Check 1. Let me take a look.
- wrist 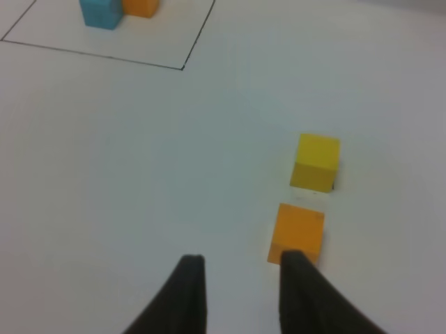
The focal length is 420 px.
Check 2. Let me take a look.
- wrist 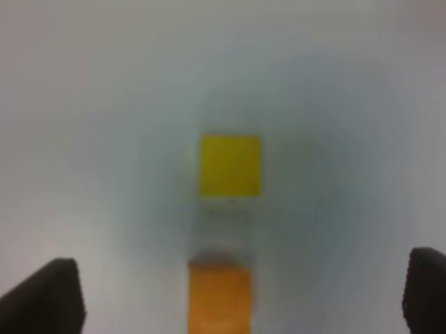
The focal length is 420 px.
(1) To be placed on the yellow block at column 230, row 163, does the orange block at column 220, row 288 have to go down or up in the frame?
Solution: Up
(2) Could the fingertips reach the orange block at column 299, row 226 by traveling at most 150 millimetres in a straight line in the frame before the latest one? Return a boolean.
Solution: False
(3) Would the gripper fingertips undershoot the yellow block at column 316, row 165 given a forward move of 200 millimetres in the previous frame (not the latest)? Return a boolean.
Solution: True
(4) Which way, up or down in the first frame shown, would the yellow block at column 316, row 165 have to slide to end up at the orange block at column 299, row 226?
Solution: Down
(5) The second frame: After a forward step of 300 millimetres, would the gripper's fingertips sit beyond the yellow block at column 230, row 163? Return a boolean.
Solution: True
